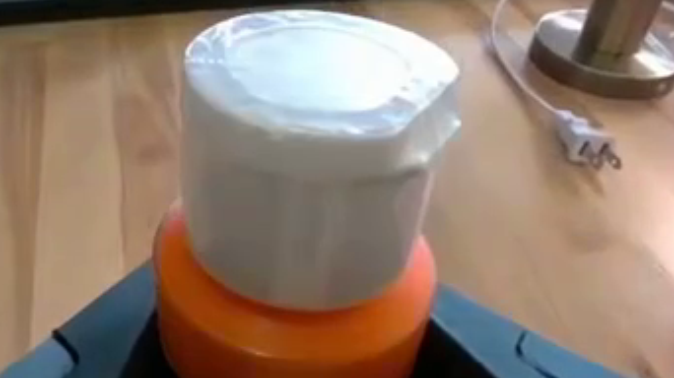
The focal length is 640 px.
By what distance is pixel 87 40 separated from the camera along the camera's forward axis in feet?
1.50

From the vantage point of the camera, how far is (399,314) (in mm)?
69

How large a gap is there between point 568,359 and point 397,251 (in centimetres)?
2.7

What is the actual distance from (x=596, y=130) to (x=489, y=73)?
0.10 meters

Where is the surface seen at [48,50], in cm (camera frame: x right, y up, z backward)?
(-21.2, 10.3, -44.3)

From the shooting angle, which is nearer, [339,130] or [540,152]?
[339,130]

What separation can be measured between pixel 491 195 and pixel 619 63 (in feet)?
0.55

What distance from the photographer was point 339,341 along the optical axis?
0.206 feet

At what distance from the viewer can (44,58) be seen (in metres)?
0.44

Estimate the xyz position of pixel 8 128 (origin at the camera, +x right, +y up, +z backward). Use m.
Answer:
(-0.203, 0.037, -0.369)

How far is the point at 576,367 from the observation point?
7.4 centimetres

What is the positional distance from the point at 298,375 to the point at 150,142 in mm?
335

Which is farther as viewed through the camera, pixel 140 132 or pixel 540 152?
pixel 540 152

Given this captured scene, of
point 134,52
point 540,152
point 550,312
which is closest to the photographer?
point 550,312

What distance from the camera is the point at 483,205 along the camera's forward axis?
0.37 m

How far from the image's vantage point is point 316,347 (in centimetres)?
6.2

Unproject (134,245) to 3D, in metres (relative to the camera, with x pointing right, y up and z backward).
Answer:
(-0.102, -0.028, -0.314)

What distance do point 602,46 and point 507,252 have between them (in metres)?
0.21

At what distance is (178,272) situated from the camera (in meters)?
0.07

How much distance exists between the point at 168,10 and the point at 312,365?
486 mm

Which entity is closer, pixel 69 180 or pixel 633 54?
pixel 69 180

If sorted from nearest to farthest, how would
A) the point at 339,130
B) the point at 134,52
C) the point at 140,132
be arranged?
the point at 339,130 < the point at 140,132 < the point at 134,52

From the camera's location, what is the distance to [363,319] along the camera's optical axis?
0.214ft
